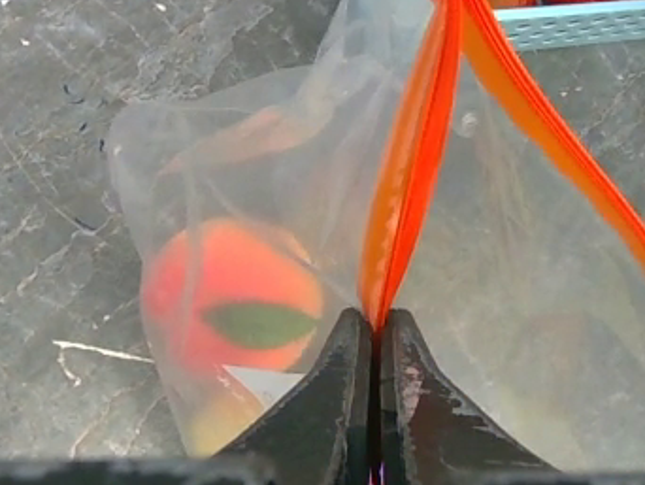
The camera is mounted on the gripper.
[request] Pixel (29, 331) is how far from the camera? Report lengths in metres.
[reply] 0.387
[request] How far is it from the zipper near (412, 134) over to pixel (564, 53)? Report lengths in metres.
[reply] 0.343
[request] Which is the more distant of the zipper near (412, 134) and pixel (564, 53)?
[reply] pixel (564, 53)
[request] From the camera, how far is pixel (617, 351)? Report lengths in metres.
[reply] 0.425
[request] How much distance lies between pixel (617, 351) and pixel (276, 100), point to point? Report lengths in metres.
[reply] 0.246
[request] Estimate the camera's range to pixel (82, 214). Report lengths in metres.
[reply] 0.394
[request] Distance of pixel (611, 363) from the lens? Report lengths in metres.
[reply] 0.423
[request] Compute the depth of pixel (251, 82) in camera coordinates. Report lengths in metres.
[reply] 0.412
